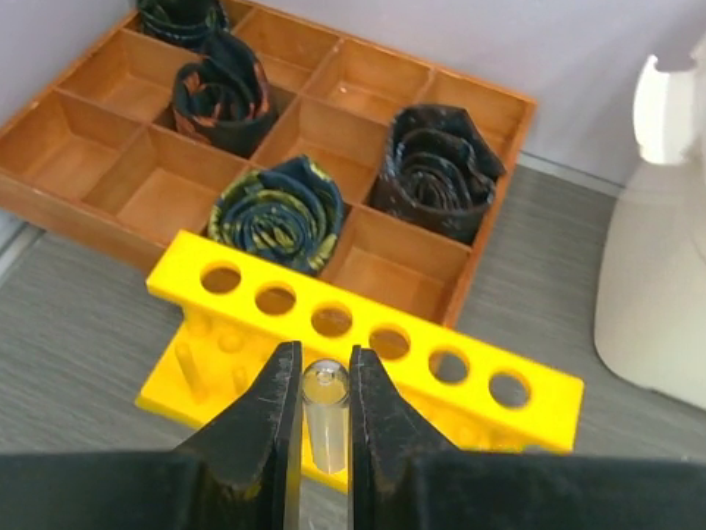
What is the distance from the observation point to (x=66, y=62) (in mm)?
463

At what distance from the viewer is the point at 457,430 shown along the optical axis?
29.6 cm

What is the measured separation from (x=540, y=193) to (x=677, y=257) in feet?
0.61

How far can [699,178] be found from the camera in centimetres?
29.9

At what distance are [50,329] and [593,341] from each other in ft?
1.23

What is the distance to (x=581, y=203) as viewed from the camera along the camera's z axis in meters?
0.49

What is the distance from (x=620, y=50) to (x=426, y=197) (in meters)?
0.18

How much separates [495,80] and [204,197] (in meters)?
0.26

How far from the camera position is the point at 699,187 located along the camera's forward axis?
29.9 cm

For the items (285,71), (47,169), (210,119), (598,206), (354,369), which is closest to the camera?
(354,369)

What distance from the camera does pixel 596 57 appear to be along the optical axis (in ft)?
1.48

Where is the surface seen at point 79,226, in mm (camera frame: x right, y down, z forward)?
(-188, -26, 389)

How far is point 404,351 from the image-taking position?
298 mm

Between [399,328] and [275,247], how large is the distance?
120 millimetres

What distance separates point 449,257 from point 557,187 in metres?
0.15

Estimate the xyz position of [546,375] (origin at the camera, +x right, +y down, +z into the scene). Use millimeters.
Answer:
(97, 55, 290)

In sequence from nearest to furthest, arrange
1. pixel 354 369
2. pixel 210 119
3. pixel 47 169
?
pixel 354 369, pixel 210 119, pixel 47 169

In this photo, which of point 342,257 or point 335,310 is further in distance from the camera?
point 342,257

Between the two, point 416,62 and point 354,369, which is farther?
point 416,62

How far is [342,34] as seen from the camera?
50.1 cm

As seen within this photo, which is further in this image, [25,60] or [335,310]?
[25,60]

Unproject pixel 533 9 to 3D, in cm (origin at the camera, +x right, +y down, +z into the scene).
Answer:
(13.4, -18.9, 44.0)

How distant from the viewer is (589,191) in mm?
495
